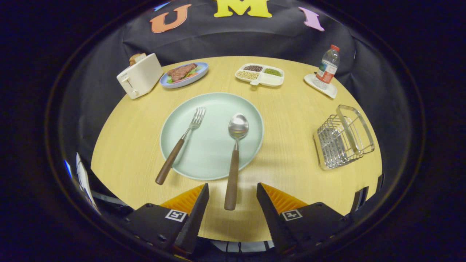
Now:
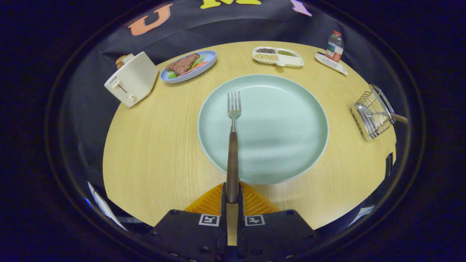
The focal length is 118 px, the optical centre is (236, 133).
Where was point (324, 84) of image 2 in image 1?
[294, 106]
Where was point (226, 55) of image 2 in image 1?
[219, 68]
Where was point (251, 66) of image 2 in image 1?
[230, 82]
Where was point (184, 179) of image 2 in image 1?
[148, 161]
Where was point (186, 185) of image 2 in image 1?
[148, 165]
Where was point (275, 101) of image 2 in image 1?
[227, 117]
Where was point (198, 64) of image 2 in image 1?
[192, 74]
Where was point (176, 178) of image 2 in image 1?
[144, 159]
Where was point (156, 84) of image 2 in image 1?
[157, 85]
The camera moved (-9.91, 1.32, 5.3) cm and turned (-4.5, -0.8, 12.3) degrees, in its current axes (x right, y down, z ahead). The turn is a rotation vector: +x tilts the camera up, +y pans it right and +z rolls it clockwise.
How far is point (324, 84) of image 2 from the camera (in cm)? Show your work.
In image 1: (294, 106)
Lens distortion: too large to triangulate
Estimated depth ≈ 21.8 cm
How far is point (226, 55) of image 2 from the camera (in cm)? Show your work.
In image 1: (219, 68)
Lens distortion: too large to triangulate
Estimated depth ≈ 34.1 cm
